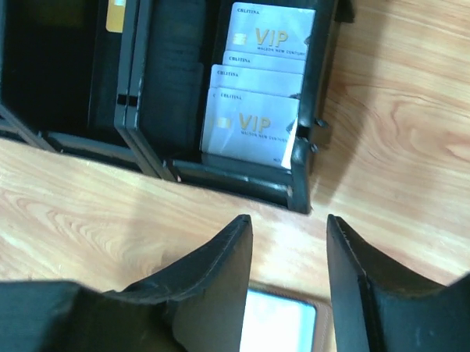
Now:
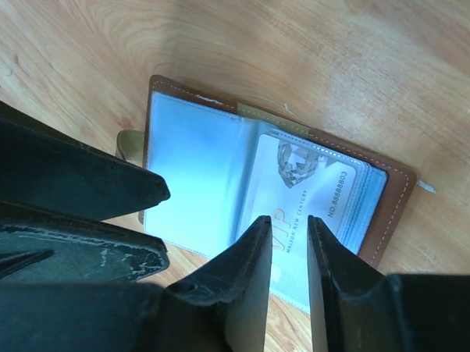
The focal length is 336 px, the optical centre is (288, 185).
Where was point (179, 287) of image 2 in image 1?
on the gripper
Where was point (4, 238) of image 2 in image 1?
out of view
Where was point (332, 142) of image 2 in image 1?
[272, 290]
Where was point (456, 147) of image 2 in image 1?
hidden
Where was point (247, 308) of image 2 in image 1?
on the gripper
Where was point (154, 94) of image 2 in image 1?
hidden
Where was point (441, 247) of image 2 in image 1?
hidden
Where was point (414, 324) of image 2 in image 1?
on the gripper
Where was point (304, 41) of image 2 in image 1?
hidden
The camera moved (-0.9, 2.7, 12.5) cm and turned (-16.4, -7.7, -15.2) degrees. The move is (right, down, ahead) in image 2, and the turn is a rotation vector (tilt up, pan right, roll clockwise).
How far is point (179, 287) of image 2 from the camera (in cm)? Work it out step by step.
In image 1: it moves with the camera, so can't triangulate
Estimated depth ≈ 7.4 cm
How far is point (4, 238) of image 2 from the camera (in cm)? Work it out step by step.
In image 1: out of view, so can't triangulate
Estimated depth ≈ 9.4 cm
